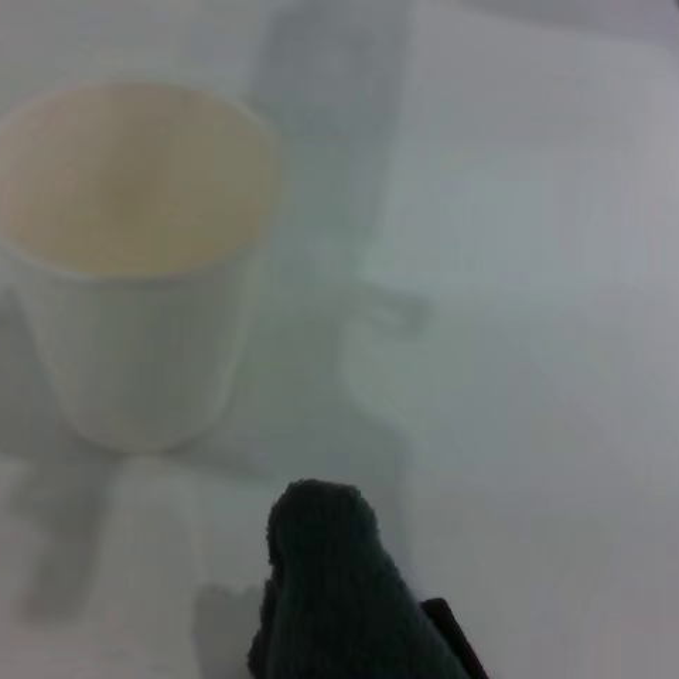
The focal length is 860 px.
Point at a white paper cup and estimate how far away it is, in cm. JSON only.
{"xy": [130, 283], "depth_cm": 17.4}
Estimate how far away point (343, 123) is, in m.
0.343
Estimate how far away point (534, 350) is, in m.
0.275
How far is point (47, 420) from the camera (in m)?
0.244
